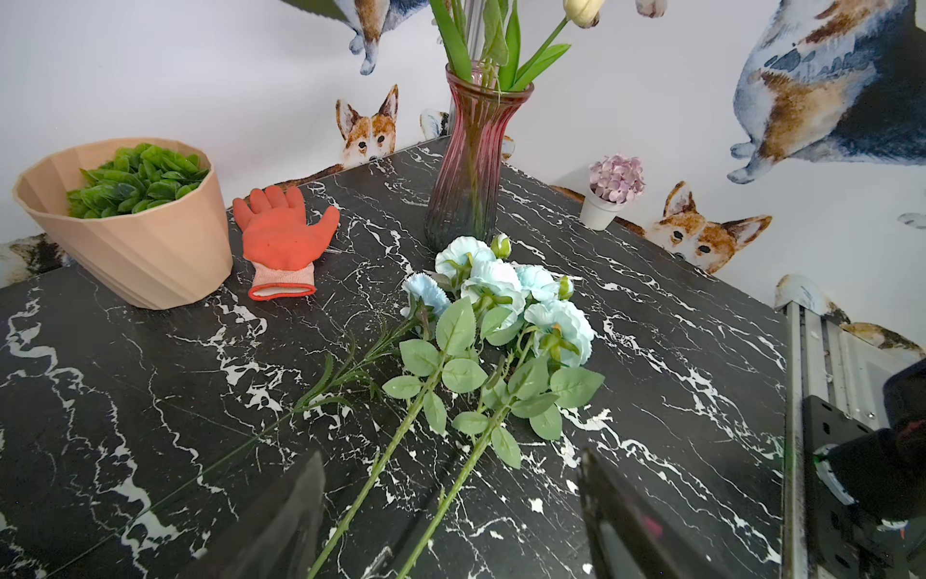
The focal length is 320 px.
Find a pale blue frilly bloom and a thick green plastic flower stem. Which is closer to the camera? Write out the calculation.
Pale blue frilly bloom: at (493, 280), depth ≈ 34.3 cm
Thick green plastic flower stem: at (503, 413), depth ≈ 29.4 cm
Depths: 29.4 < 34.3
Closer to the camera: thick green plastic flower stem
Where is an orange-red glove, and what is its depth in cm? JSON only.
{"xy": [284, 244], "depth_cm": 40.0}
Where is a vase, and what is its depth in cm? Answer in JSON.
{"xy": [464, 198], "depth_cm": 40.3}
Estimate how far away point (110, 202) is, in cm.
28.5
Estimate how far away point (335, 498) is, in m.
0.257
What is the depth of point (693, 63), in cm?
49.1
